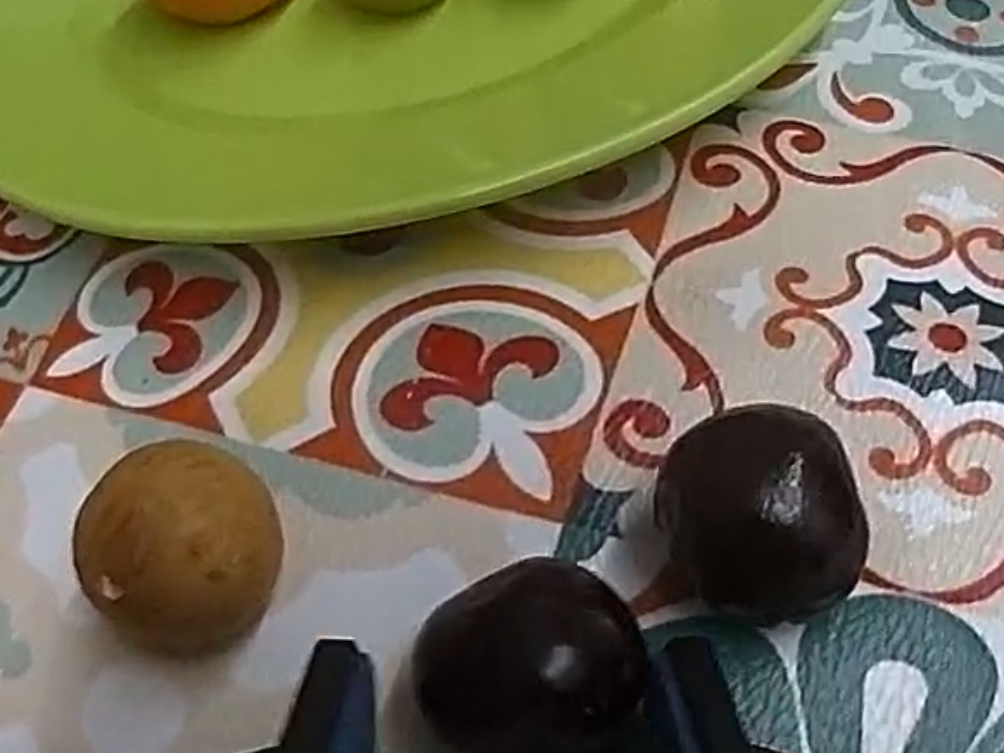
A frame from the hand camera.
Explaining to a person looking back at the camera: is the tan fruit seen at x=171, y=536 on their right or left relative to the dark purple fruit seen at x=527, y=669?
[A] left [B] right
[B] right
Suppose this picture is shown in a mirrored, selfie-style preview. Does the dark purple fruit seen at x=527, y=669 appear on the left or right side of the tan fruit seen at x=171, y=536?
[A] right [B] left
[B] left
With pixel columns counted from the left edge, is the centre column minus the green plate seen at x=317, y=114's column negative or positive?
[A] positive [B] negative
[A] positive
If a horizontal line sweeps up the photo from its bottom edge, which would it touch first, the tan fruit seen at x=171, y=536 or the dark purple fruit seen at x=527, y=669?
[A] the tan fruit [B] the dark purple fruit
[B] the dark purple fruit
